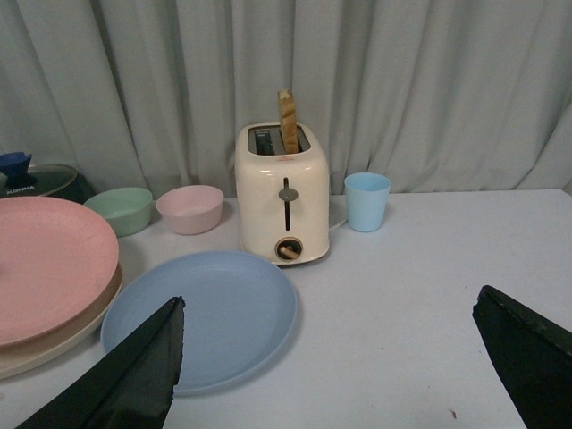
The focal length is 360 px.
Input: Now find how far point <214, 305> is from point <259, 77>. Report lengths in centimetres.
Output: 37.2 centimeters.
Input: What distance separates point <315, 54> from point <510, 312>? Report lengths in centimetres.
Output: 55.0 centimeters.
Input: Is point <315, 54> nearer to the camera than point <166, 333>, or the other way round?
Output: Point <166, 333>.
